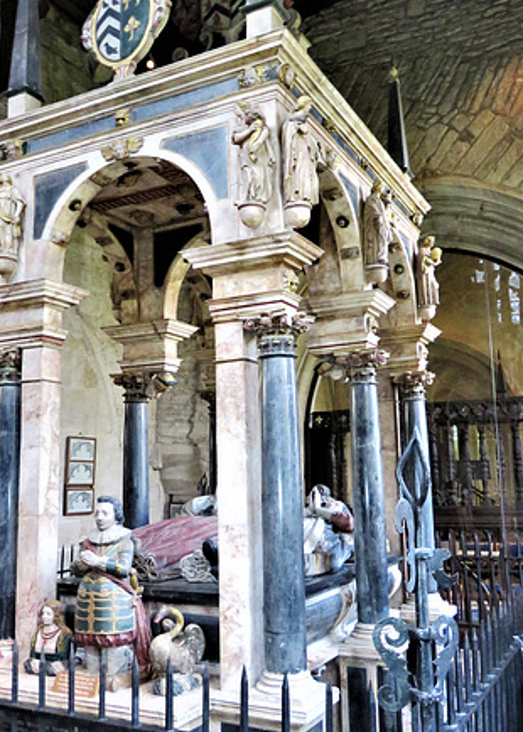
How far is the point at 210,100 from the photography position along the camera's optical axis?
3709 millimetres

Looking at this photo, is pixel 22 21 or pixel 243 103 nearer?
pixel 243 103

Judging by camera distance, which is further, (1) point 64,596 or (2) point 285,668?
(1) point 64,596

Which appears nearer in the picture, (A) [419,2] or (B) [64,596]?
(B) [64,596]

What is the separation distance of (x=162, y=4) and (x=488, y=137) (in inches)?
196

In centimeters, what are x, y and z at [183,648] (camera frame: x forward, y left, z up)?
(355, 39, -140)

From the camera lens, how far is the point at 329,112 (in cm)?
418

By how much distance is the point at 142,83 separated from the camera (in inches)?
152

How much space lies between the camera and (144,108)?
155 inches

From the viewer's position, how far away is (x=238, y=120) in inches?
143

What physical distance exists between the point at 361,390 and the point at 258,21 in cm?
233

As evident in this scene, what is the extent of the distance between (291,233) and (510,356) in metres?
5.84

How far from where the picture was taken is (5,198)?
418 cm

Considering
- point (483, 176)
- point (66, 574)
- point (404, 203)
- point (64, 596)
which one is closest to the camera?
point (64, 596)

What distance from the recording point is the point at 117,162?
3.99 metres

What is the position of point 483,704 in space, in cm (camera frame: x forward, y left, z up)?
(230, -69, -106)

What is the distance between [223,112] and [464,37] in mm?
5525

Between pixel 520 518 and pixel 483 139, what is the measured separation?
4.15 m

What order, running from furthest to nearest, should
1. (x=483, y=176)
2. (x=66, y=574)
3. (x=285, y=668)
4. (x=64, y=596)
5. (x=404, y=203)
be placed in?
(x=483, y=176) > (x=66, y=574) > (x=404, y=203) > (x=64, y=596) > (x=285, y=668)

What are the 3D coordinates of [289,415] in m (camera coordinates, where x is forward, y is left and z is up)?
(3.49, -0.13, -0.24)

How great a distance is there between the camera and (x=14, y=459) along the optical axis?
4088 millimetres

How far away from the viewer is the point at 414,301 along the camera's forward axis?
18.9 ft

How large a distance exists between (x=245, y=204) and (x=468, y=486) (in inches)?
231
